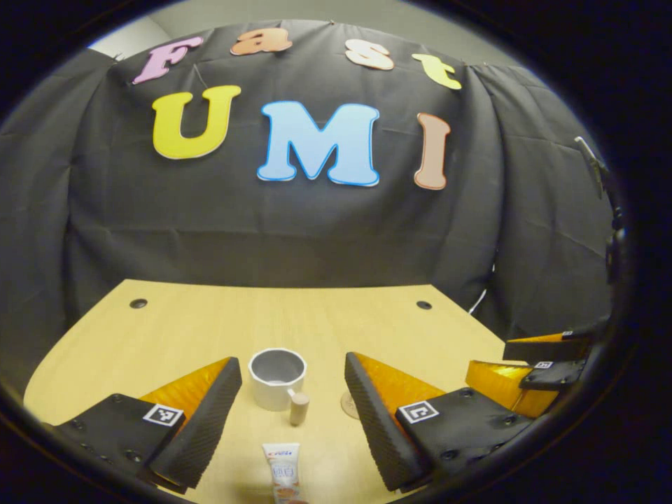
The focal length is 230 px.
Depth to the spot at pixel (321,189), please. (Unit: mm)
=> 687 millimetres.
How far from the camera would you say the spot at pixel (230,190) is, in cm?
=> 61.5 centimetres.
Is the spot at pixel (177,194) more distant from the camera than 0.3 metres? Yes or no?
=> Yes.
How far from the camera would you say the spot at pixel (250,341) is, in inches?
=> 17.1 inches.
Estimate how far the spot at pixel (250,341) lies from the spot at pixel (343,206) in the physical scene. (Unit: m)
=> 0.531 metres.
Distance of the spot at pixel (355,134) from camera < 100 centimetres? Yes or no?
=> Yes.
